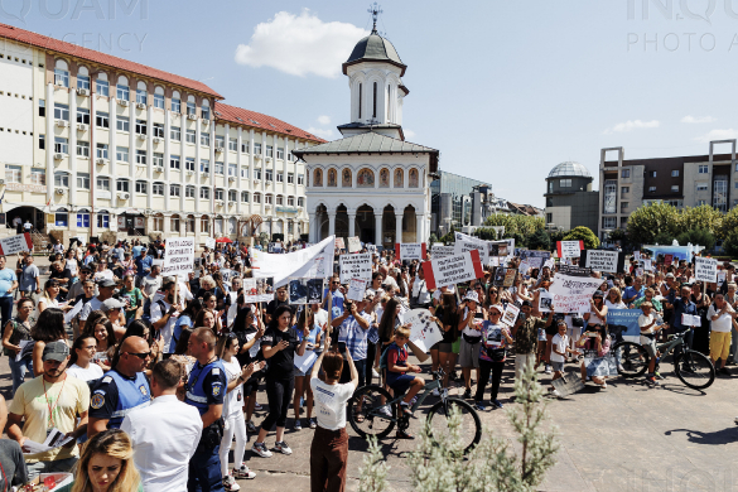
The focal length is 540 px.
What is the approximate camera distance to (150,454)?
3.47 m

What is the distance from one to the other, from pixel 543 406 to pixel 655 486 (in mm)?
4434

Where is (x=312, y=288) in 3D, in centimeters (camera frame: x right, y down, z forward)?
(-107, 81, 1033)

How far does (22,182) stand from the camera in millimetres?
44905

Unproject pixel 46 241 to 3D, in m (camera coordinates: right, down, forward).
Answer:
(-25.12, -0.31, 42.76)

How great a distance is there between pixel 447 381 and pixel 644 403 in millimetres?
3354

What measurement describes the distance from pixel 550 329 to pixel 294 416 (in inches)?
211

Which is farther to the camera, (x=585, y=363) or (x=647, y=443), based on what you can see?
(x=585, y=363)

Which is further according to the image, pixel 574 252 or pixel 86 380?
pixel 574 252

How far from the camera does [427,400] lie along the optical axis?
887 cm

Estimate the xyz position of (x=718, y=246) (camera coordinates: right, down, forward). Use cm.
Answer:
(3990, 11, 6101)

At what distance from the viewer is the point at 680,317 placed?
1173 cm

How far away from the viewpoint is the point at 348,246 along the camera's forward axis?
71.5ft

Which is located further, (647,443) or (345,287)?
(345,287)

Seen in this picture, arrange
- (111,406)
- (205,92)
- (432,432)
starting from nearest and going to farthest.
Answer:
(432,432), (111,406), (205,92)

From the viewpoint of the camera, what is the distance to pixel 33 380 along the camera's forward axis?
14.6 feet

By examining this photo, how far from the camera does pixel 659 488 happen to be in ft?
19.3

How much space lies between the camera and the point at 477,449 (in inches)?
106

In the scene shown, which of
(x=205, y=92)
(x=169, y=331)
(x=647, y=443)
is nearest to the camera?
(x=647, y=443)

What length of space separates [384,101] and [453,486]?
61462mm

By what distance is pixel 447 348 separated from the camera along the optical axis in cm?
937

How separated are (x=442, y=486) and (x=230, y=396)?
145 inches

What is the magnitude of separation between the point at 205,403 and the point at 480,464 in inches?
107
